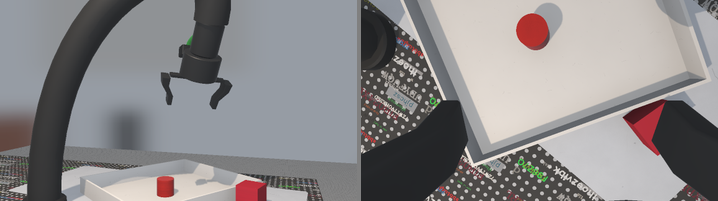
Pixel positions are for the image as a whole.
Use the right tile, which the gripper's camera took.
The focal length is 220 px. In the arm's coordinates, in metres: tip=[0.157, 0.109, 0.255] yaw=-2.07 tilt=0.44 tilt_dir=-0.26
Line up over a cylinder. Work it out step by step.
Cylinder: pixel (533, 31)
Where the gripper would land: (562, 91)
Gap right in the image ≈ -0.037 m
Gap up in the image ≈ 0.076 m
Image right, in the arm's axes = (cos(yaw), sin(yaw)) = (cos(-2.07), sin(-2.07)) = (-0.479, -0.878)
Image up, in the arm's axes = (-sin(yaw), cos(yaw)) = (0.878, -0.479)
Move = gap right × image right + gap up × image up = -0.037 × (-0.479, -0.878) + 0.076 × (0.878, -0.479) = (0.084, -0.004) m
New position = tip + move = (0.157, 0.109) + (0.084, -0.004) = (0.241, 0.105) m
Length of the move = √(0.084² + (-0.004)²) = 0.084 m
Already lined up (within 0.02 m)? 0.084 ≥ 0.02, so no
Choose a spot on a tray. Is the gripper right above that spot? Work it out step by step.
Tray: pixel (558, 77)
Where the gripper would land: (562, 91)
Gap right in the image ≈ -0.006 m
Gap up in the image ≈ 0.019 m
Image right, in the arm's axes = (cos(yaw), sin(yaw)) = (cos(-2.07), sin(-2.07)) = (-0.479, -0.878)
Image up, in the arm's axes = (-sin(yaw), cos(yaw)) = (0.878, -0.479)
Move = gap right × image right + gap up × image up = -0.006 × (-0.479, -0.878) + 0.019 × (0.878, -0.479) = (0.020, -0.004) m
New position = tip + move = (0.157, 0.109) + (0.020, -0.004) = (0.177, 0.105) m
Length of the move = √(0.020² + (-0.004)²) = 0.02040 m
Lined up (within 0.02 m)? 0.02040 ≥ 0.02, so no
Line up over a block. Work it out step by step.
Block: pixel (645, 122)
Where the gripper would land: (562, 91)
Gap right in the image ≈ 0.100 m
Gap up in the image ≈ -0.033 m
Image right, in the arm's axes = (cos(yaw), sin(yaw)) = (cos(-2.07), sin(-2.07)) = (-0.479, -0.878)
Image up, in the arm's axes = (-sin(yaw), cos(yaw)) = (0.878, -0.479)
Move = gap right × image right + gap up × image up = 0.100 × (-0.479, -0.878) + (-0.033) × (0.878, -0.479) = (-0.077, -0.072) m
New position = tip + move = (0.157, 0.109) + (-0.077, -0.072) = (0.080, 0.037) m
Length of the move = √((-0.077)² + (-0.072)²) = 0.105 m
Already lined up (within 0.02 m)? 0.105 ≥ 0.02, so no
